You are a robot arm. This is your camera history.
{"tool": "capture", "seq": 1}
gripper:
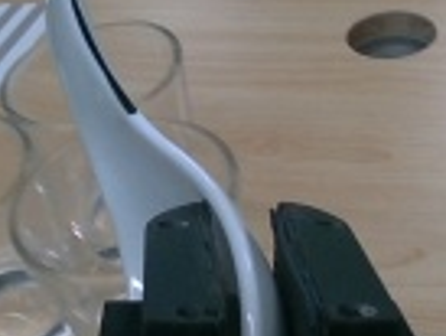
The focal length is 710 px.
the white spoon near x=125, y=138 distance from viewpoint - 131 mm
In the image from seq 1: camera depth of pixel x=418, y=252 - 293 mm
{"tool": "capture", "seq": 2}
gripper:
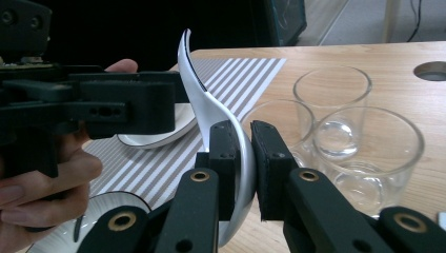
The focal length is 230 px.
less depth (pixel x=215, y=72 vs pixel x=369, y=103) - pixel x=369, y=103
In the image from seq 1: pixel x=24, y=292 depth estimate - 249 mm
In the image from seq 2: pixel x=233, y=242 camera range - 233 mm
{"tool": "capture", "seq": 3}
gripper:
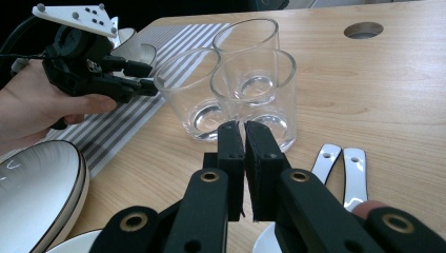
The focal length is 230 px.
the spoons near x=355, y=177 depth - 179 mm
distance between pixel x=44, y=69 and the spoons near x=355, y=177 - 327 mm
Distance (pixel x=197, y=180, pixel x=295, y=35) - 375 mm
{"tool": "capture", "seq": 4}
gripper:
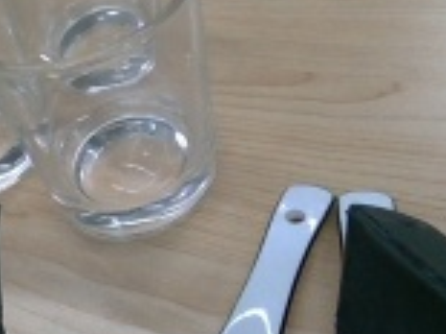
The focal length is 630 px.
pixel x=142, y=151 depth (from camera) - 190 mm
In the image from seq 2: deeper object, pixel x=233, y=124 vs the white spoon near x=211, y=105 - the white spoon near x=211, y=105
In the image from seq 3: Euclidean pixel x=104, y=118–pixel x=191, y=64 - 201 mm
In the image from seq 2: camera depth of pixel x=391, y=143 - 194 mm
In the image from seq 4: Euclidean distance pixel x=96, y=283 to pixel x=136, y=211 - 29 mm
